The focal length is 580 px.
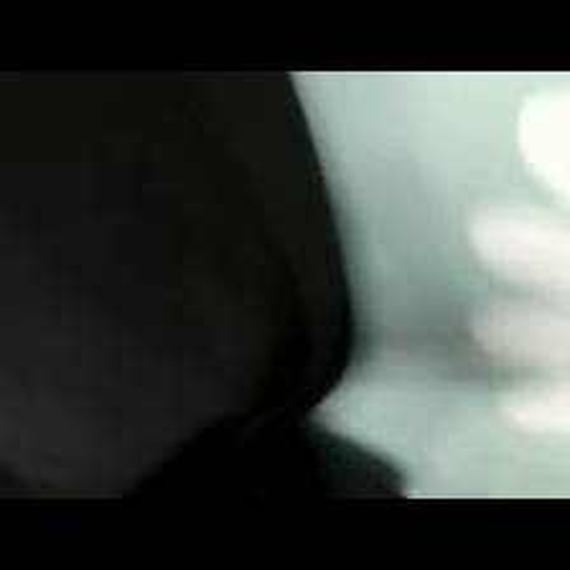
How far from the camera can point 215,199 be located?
143 mm

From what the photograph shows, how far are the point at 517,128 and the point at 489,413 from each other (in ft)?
0.25

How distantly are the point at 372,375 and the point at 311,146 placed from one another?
6.6 centimetres

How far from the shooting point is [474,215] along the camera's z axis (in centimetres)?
12.2

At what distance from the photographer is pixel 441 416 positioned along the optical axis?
0.531 ft

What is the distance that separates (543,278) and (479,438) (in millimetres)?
56

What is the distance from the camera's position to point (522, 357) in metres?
0.14

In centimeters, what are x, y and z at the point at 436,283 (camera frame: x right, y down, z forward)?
(4.4, -0.8, 13.6)

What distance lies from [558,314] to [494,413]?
1.43 inches

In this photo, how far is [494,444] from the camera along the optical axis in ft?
0.52

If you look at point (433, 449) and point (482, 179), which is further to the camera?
point (433, 449)

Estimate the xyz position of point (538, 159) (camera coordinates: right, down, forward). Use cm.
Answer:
(5.4, -3.0, 11.0)

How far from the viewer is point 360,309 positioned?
14.5 cm

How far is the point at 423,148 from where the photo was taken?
0.12m

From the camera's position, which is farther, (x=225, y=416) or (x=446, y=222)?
(x=225, y=416)

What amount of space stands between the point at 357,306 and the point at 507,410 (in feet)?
0.16

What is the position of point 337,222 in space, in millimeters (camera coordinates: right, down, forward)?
(20, -21, 133)

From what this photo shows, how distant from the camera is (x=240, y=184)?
139 mm

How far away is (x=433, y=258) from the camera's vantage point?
0.434ft

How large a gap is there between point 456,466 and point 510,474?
0.56 inches
